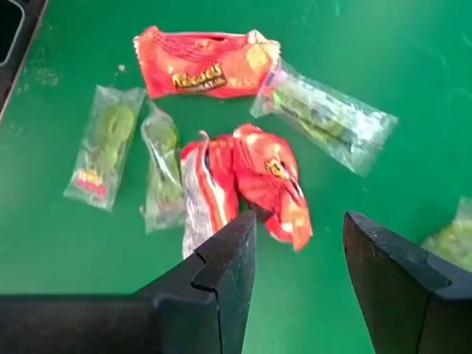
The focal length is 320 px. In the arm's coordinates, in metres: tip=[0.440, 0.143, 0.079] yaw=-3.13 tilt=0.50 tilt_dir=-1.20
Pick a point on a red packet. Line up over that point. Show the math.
Red packet: at (212, 64)
Spot straight below the gripper: (320, 220)
Error right in the image ~ -0.057 m
Error up in the image ~ 0.088 m
Image right, in the arm's axes = (cos(yaw), sin(yaw)) = (cos(-3.13), sin(-3.13)) = (-1.000, -0.012)
Image up, in the arm's axes = (-sin(yaw), cos(yaw)) = (0.012, -1.000)
Move = error right * image right + error up * image up = -0.057 * (-1.000, -0.012) + 0.088 * (0.012, -1.000) = (0.058, -0.087) m
Target = tip + move = (0.440, 0.143) + (0.058, -0.087) = (0.498, 0.056) m
Length of the move = sqrt(0.058**2 + (-0.087)**2) = 0.105 m
Lined up already (within 0.02 m)? 0.105 >= 0.02, so no
